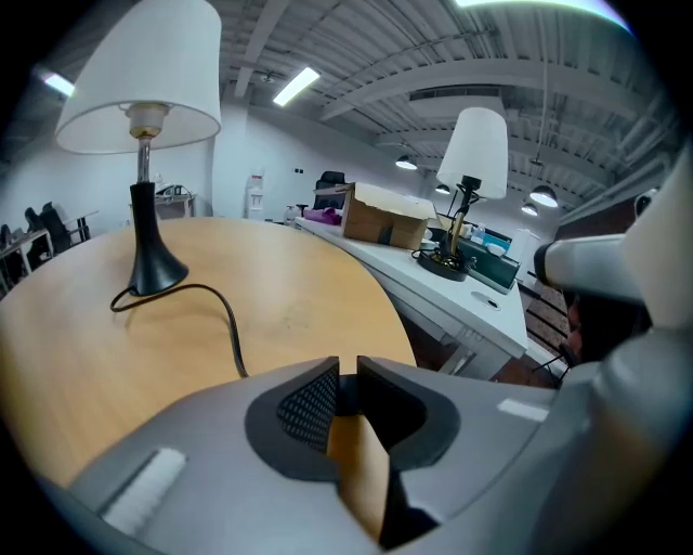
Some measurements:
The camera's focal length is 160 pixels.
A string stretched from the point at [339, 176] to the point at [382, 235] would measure 206.4 cm.
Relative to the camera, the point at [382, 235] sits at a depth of 47.6 cm.
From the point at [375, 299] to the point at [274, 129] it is 427.0 cm.
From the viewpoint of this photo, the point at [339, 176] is 208.5 cm away.
